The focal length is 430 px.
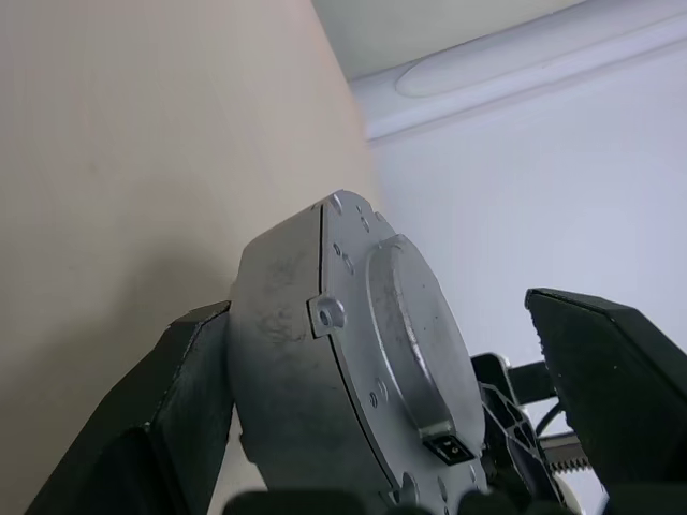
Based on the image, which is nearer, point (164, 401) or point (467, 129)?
point (164, 401)

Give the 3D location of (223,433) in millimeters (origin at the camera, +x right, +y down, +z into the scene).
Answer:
(-24, 35, 85)

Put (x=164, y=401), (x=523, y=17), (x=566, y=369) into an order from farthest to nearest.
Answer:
(x=523, y=17)
(x=566, y=369)
(x=164, y=401)

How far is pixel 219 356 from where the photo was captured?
0.085 m

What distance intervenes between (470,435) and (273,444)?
45mm

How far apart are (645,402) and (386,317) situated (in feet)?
0.151

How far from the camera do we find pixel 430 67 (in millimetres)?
1054

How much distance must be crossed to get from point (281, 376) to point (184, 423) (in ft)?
0.059

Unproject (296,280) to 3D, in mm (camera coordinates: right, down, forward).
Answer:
(-9, 4, 85)

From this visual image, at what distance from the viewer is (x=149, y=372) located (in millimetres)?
68

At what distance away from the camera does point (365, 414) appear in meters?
0.072

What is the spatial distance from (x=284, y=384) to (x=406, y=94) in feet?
3.567

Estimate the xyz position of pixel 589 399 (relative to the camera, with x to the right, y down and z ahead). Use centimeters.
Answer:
(4.8, 2.7, 8.2)

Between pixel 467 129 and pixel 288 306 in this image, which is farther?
pixel 467 129

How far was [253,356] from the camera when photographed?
81mm

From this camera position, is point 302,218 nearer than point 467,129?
Yes

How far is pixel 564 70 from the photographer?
967mm

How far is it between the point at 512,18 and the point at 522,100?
0.196m

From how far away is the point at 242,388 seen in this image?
82 millimetres

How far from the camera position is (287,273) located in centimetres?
8.8

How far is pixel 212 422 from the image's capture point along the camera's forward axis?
0.256 ft

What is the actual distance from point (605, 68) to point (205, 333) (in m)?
1.165

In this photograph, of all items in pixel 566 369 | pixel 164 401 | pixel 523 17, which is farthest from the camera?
pixel 523 17
